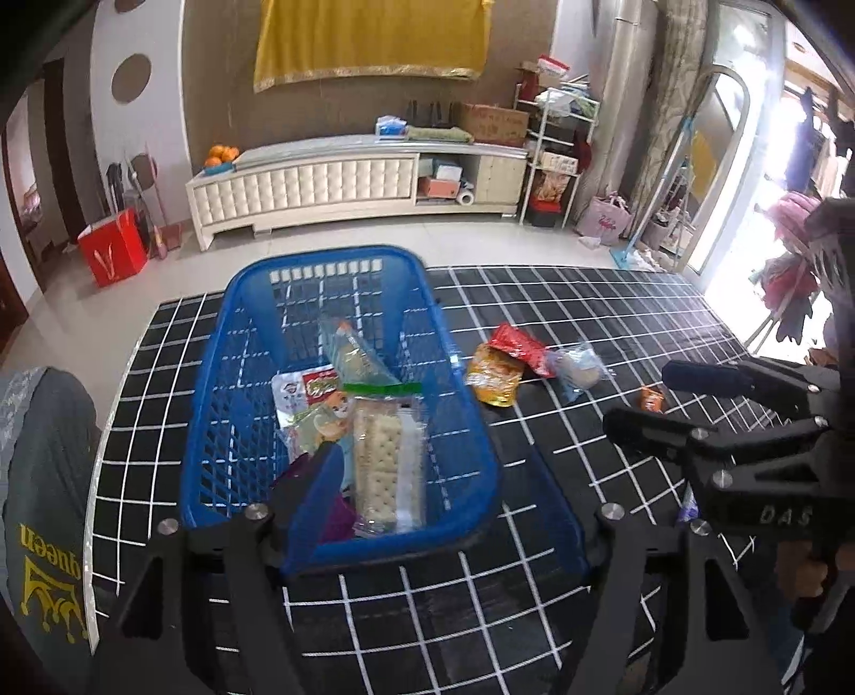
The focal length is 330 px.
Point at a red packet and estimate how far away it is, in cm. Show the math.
Pixel: (508, 339)
Edge pixels: (494, 331), (547, 363)
Apparent size = √((547 - 494)² + (363 - 331)²) = 62 px
Actual size ≈ 7.7 cm
Depth = focal length × actual size / apparent size = 330 × 7.7 / 62 = 41.0 cm
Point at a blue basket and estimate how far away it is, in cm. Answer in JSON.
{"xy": [265, 331], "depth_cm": 30.0}
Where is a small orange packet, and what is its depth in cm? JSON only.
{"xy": [494, 375], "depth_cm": 36.0}
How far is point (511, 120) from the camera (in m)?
1.313
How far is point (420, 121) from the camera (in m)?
1.422
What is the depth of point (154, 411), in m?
0.284
